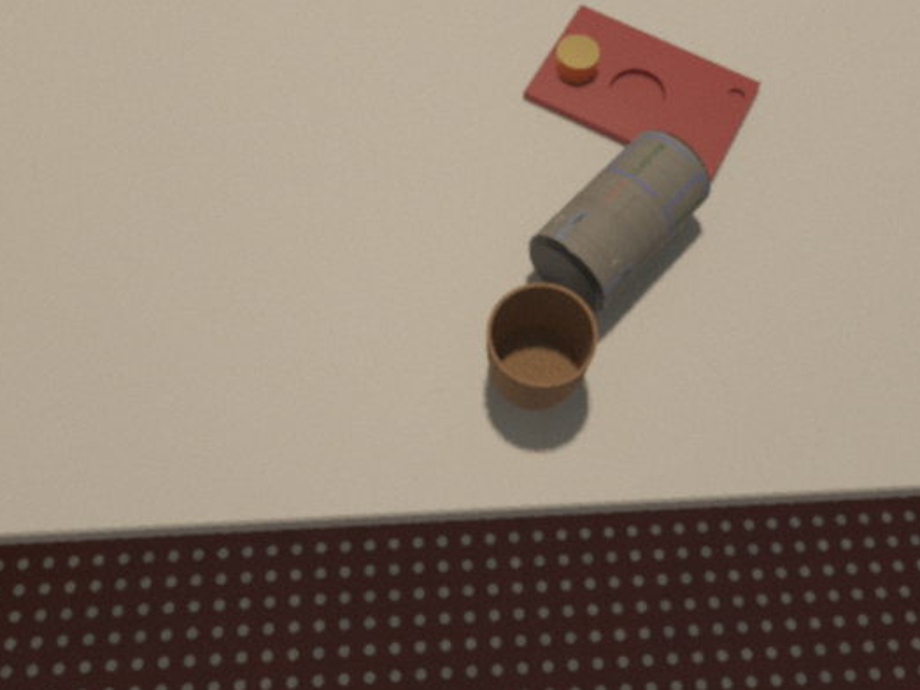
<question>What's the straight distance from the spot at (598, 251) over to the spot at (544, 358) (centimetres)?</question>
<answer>8</answer>
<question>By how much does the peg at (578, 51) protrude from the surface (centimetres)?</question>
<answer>2</answer>
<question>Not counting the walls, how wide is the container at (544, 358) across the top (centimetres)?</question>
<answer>6</answer>
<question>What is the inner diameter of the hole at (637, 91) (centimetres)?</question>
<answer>4</answer>
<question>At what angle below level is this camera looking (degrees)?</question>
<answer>70</answer>
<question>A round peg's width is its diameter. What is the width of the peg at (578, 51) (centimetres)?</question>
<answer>3</answer>
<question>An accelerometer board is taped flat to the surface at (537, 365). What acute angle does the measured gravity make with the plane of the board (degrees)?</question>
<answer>90</answer>
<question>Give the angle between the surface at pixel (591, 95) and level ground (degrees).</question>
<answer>0</answer>
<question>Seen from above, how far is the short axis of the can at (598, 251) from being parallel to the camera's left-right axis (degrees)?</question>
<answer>44</answer>
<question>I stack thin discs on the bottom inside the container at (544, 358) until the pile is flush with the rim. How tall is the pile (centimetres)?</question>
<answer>6</answer>
